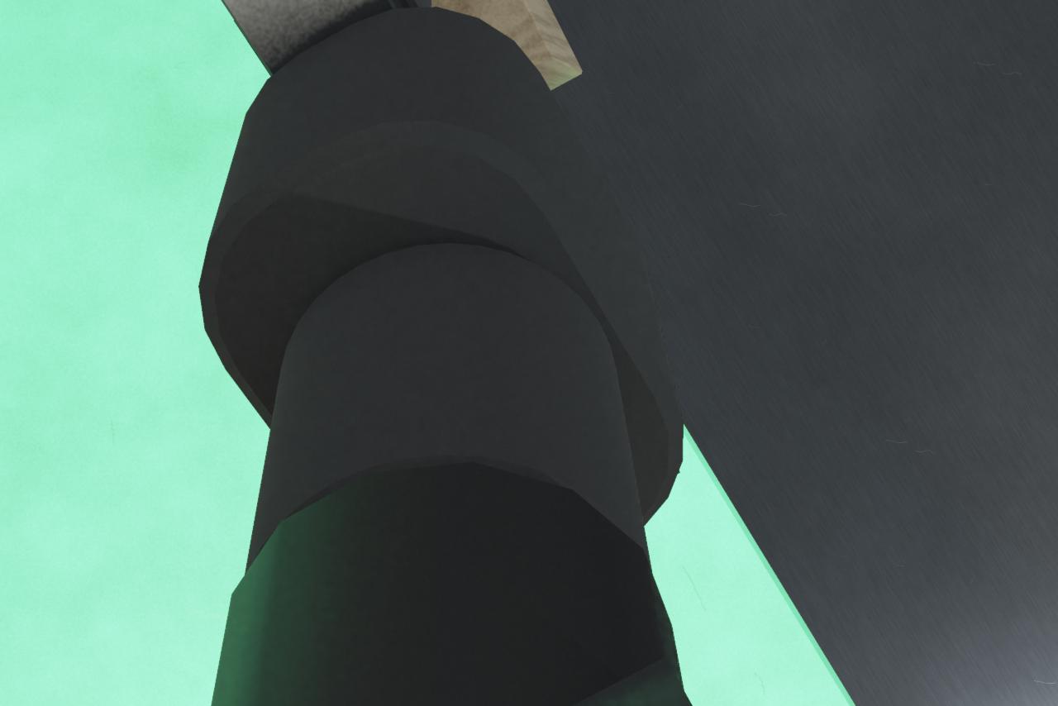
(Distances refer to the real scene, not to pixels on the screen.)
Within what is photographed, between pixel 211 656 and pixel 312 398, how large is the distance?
42.1 cm

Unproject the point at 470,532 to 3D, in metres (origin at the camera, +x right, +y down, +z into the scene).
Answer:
(-0.006, 0.017, 0.161)

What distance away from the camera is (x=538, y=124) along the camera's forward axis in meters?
0.240

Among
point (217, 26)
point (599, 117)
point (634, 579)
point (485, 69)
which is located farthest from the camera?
point (599, 117)

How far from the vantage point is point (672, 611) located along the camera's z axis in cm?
59.6

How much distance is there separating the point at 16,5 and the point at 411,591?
20.14 inches

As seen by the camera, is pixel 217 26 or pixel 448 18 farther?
pixel 217 26

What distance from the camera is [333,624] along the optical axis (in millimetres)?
152

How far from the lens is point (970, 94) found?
144.9 cm

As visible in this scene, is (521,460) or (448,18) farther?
(448,18)

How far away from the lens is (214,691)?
164 millimetres

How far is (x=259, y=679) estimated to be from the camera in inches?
5.97

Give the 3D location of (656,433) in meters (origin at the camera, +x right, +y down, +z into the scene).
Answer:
(0.018, 0.011, 0.238)

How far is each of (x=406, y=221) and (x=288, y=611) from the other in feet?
0.247

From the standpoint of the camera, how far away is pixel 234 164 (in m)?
0.244

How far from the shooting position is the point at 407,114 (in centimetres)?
21.9

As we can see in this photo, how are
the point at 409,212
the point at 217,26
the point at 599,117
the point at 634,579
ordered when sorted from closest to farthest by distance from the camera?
the point at 634,579 < the point at 409,212 < the point at 217,26 < the point at 599,117

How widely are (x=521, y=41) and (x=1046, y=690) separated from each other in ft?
3.959

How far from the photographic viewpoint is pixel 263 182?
0.722ft

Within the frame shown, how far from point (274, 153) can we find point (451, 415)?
6.2 centimetres

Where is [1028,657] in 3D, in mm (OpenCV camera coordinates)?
(422, 257, 1419)
